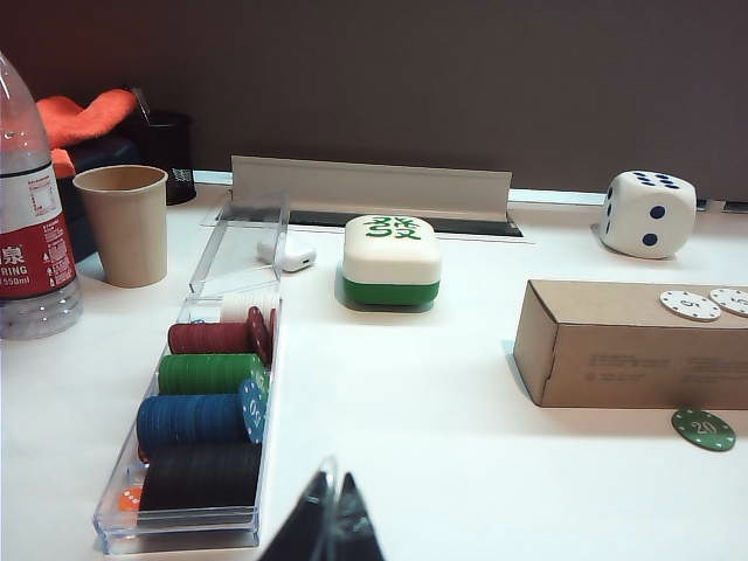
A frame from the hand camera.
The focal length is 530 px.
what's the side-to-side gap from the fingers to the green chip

Right by 219 mm.

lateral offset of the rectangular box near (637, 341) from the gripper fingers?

Right by 172 mm.

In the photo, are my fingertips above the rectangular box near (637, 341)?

No.

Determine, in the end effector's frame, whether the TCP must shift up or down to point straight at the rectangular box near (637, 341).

Down.

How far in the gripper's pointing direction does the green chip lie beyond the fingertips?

Roughly 200 mm.

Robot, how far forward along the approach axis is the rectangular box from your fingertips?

Roughly 222 mm.

